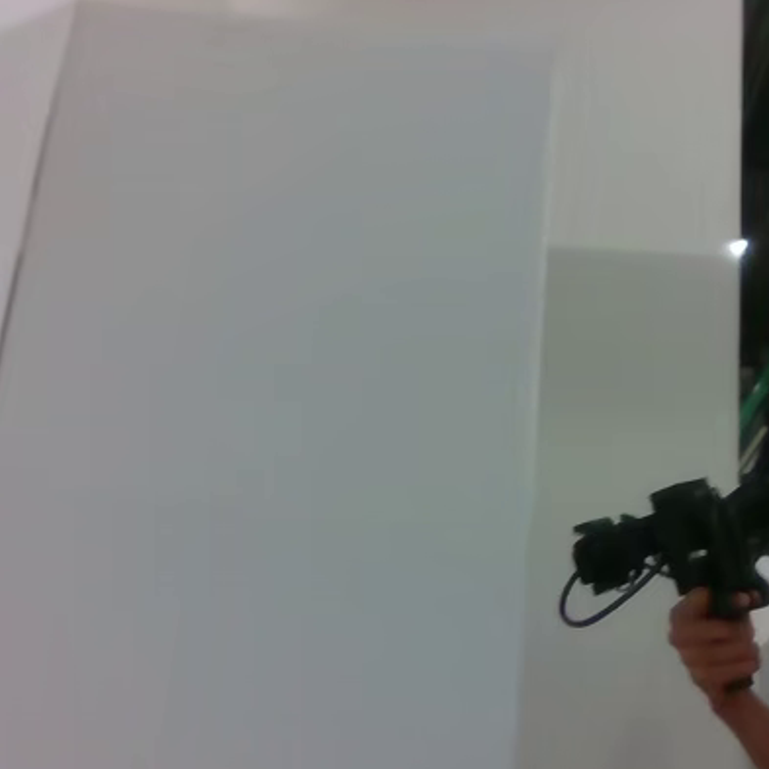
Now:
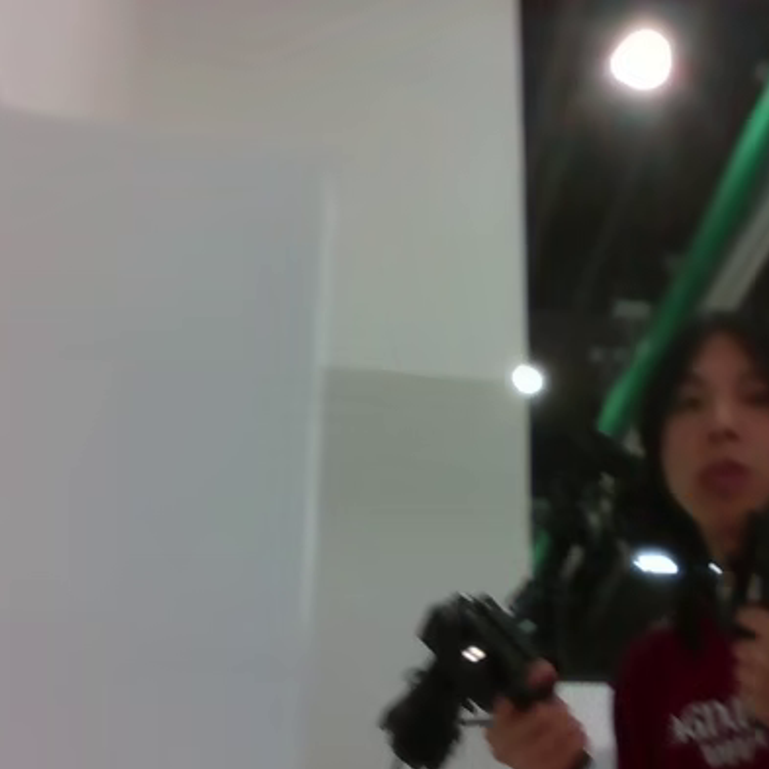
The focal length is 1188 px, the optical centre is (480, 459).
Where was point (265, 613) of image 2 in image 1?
[494, 510]
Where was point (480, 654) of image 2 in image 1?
[702, 553]
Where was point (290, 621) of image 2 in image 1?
[518, 518]
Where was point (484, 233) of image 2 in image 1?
[698, 103]
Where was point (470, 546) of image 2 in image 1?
[681, 430]
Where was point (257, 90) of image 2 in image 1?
out of view
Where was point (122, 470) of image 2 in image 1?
[359, 373]
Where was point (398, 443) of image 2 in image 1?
[607, 326]
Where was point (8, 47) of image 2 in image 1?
out of view
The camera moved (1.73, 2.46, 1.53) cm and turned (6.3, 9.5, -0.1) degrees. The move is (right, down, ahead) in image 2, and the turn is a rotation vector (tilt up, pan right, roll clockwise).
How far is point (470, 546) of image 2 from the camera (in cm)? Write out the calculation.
In image 1: (681, 430)
Lens distortion: small
With the camera's turn undone = (681, 430) rotated by (-6.3, -9.5, 0.1) degrees = (482, 561)
Parallax in y = 561 - 546 = 15 px
Pixels from centre = 561 - 459 = 102 px
Depth = (focal length · move down - pixels from centre · move ahead) / parallax = (1188 · 2.46 - 102 · 1.53) / 15 = (2922.48 - 156.06) / 15 = 2766.42 / 15 = 184.4 cm
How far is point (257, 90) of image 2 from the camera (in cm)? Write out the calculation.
In image 1: out of view, so can't triangulate
Depth ≈ 210.1 cm
